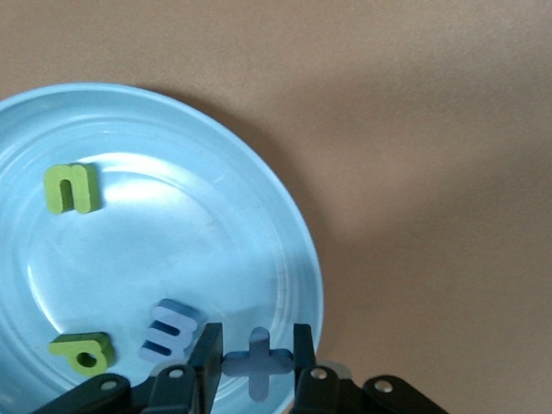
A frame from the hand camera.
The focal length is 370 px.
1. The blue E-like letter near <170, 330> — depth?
Approximately 7.7 inches.
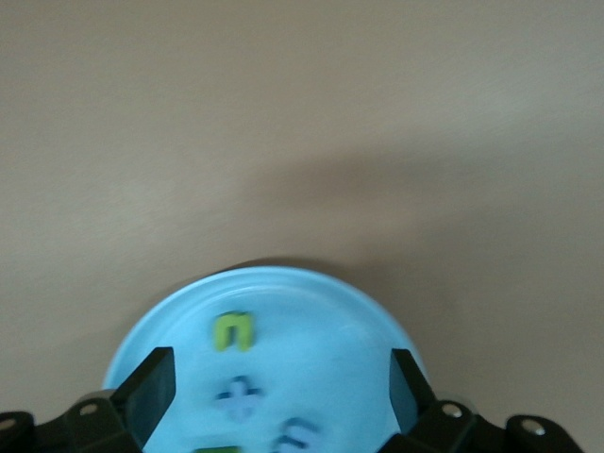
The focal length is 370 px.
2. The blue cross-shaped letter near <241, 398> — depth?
Approximately 9.4 inches.
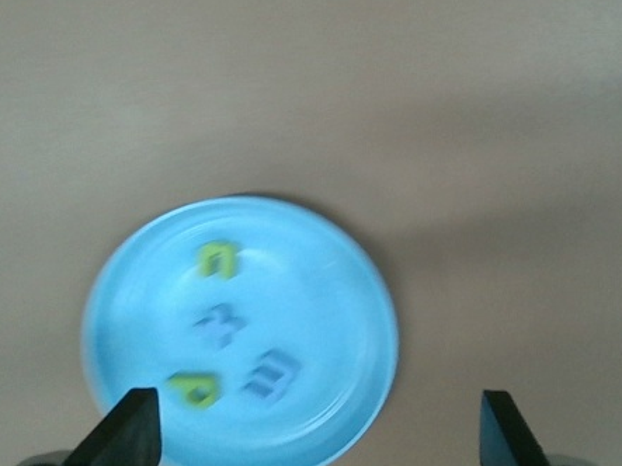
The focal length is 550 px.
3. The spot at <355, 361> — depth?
Approximately 14.9 inches.
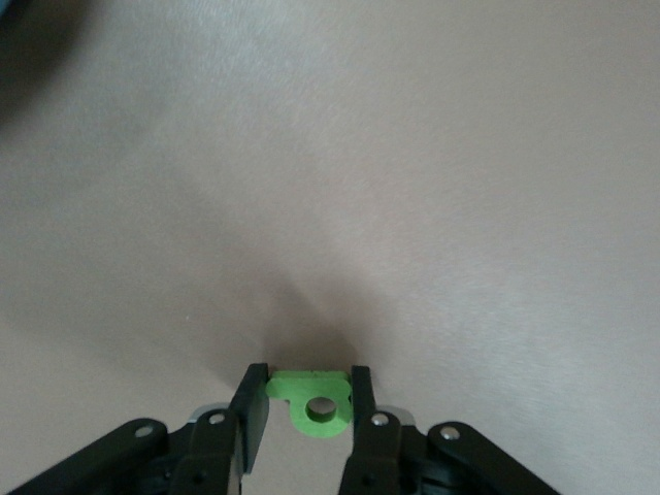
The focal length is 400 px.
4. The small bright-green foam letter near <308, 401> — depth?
Approximately 6.2 inches.
